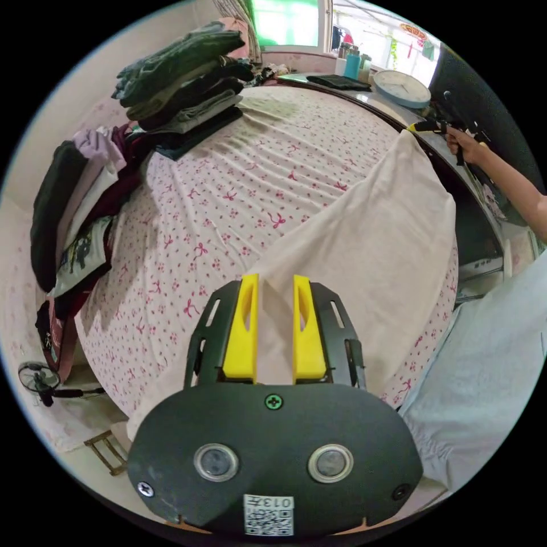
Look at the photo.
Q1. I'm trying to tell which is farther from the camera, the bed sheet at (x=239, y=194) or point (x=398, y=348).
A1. The bed sheet at (x=239, y=194)

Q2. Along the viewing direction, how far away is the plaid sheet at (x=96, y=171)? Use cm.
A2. No plaid sheet in this image

